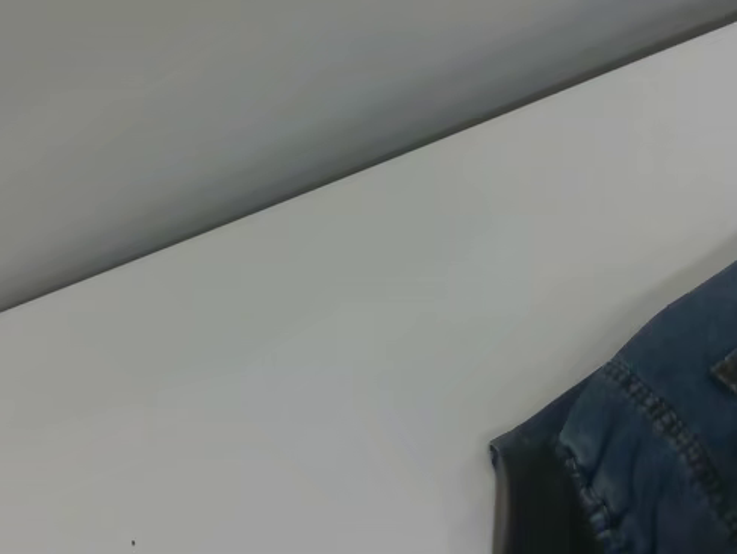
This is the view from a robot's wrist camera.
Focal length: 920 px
[INFO] point (224, 463) z distance from camera (metres): 0.488
[INFO] camera range to point (195, 347) (metres): 0.530
[INFO] sensor-to-point (468, 373) distance (metres): 0.485
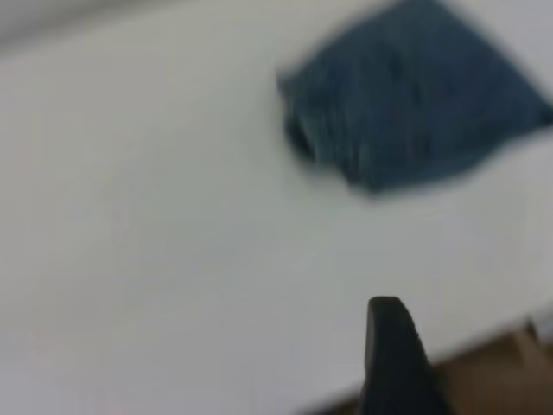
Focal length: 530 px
[INFO] point (53, 41) z distance from camera (metres): 0.705
[INFO] camera range to point (73, 108) (metres): 0.639
[INFO] sensor-to-point (529, 178) distance (metres): 0.525
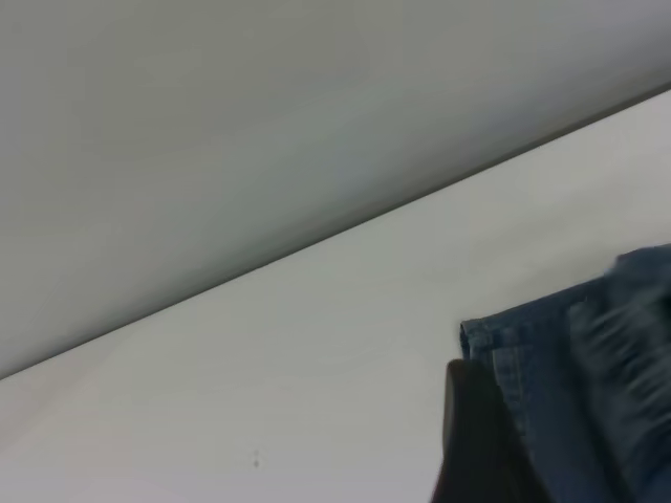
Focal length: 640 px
[INFO] point (369, 485) z distance from camera (metres): 0.454
[INFO] camera range to point (95, 209) (metres): 0.506
[INFO] sensor-to-point (403, 367) distance (metres): 0.494
